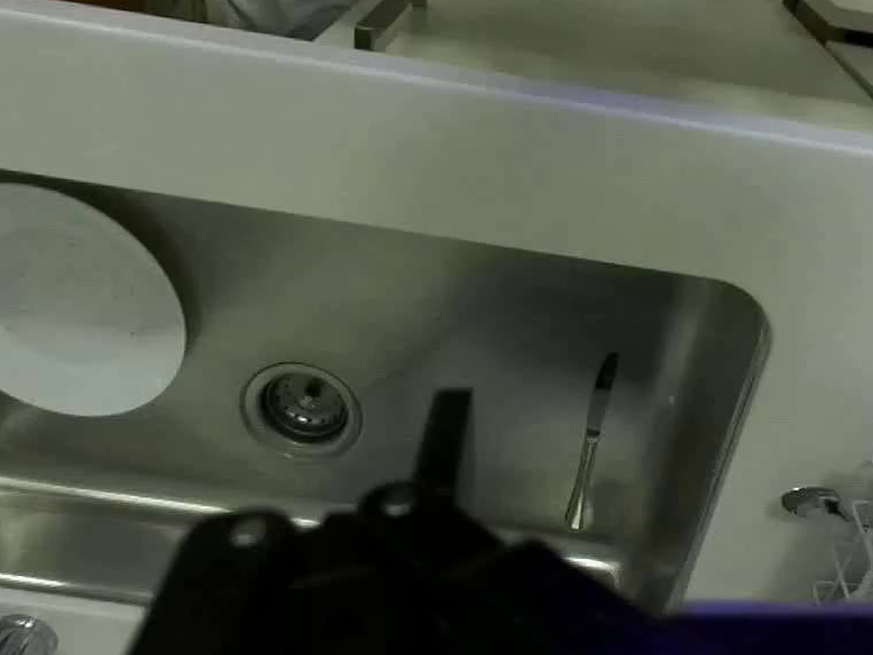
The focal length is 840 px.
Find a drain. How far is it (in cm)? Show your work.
Position in the image: (300, 407)
Opposite edges: (243, 409), (358, 409)
Size in the image = 358 - 243 = 115 px
Physical size ≈ 11.2 cm
Distance from the camera = focal length × physical size / size in the image = 840 × 11.2 / 115 = 81.8 cm
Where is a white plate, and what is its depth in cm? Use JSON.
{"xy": [41, 290], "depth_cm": 72.7}
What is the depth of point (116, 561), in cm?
78.6
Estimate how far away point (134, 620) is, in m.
0.754
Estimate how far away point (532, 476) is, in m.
0.840
